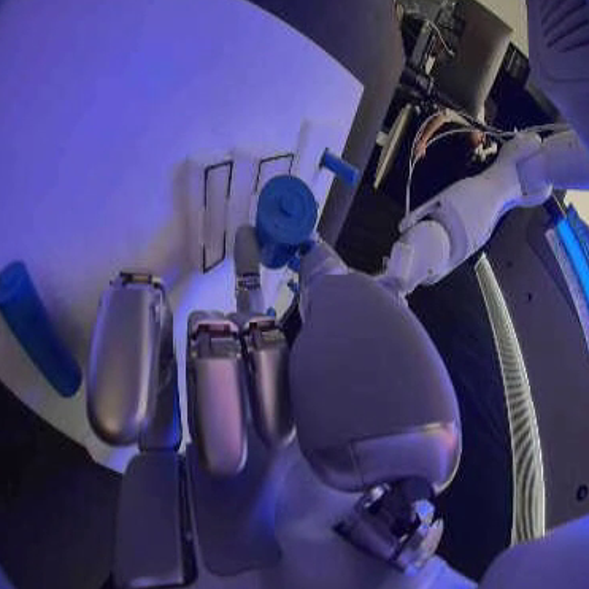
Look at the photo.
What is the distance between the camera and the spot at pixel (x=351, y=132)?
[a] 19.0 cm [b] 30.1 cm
b

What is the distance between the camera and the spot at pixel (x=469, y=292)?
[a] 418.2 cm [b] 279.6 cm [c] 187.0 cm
c

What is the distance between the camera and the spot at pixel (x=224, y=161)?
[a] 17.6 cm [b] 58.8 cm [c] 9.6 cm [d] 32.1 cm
c

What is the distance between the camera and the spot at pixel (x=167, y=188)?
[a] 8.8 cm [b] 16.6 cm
a

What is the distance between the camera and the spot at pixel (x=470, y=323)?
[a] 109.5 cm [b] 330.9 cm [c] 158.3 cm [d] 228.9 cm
c

